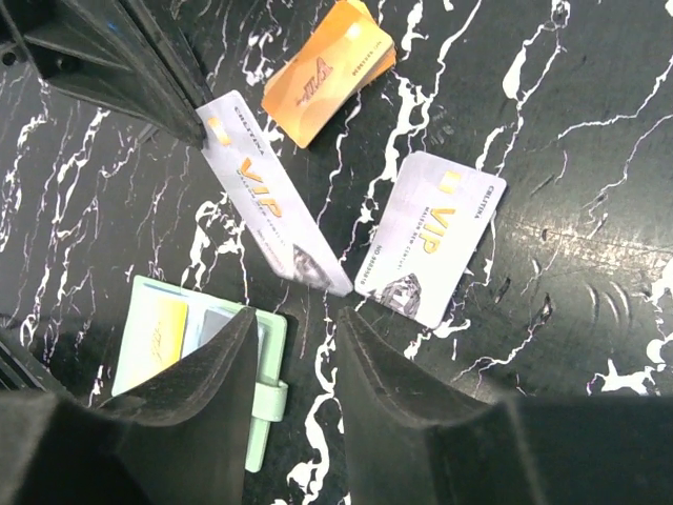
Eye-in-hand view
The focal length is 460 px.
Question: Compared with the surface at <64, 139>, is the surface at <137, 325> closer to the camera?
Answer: yep

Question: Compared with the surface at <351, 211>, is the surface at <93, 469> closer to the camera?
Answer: yep

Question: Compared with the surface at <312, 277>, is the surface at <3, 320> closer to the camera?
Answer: nope

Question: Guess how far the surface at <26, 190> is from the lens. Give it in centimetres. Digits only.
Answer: 48.2

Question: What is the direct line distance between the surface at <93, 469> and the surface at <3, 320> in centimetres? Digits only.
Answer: 56.1

